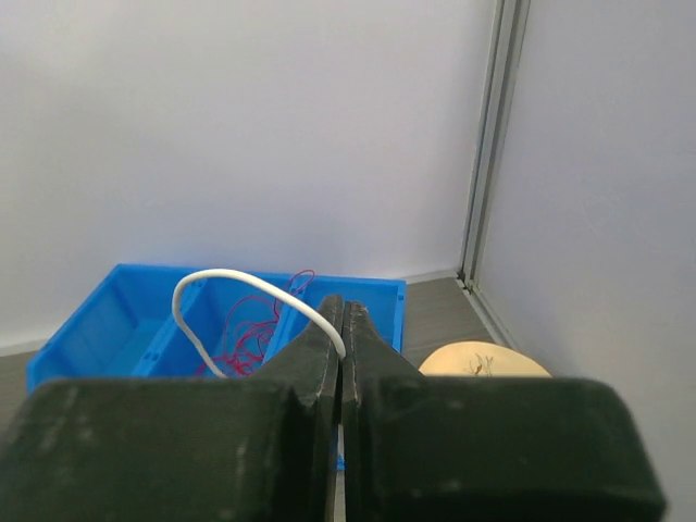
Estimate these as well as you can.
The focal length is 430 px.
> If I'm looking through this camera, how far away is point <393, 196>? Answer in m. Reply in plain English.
The image puts point <393, 196> at a depth of 0.701 m.
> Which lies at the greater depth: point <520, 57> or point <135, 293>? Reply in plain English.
Of point <520, 57> and point <135, 293>, the one sitting further away is point <135, 293>.
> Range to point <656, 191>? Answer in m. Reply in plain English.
In camera coordinates, point <656, 191> has a depth of 0.392 m.
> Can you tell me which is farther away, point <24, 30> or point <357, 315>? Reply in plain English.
Of point <24, 30> and point <357, 315>, the more distant from the viewpoint is point <24, 30>.
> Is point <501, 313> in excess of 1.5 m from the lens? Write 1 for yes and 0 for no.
0
